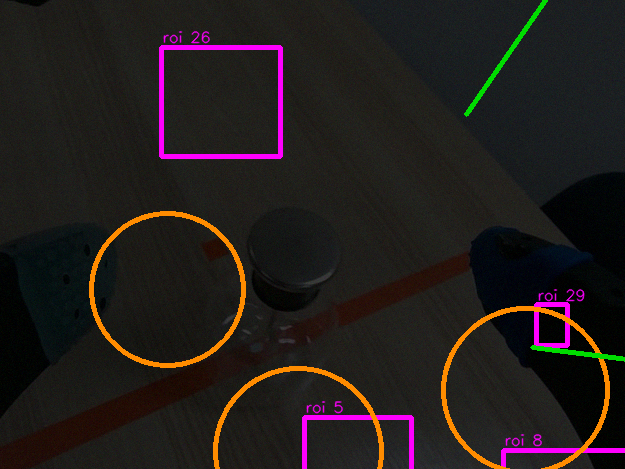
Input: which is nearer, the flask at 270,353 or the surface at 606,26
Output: flask at 270,353
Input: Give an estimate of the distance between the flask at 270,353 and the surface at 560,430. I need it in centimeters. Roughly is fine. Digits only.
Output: 25
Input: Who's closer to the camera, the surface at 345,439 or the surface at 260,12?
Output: surface at 345,439
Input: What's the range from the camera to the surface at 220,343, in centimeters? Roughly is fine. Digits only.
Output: 34
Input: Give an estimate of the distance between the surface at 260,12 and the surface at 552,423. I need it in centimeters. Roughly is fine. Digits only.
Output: 63
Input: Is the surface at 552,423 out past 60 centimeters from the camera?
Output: no
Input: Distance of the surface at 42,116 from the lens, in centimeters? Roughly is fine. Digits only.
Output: 44
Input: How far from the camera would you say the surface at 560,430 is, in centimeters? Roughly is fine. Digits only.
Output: 35
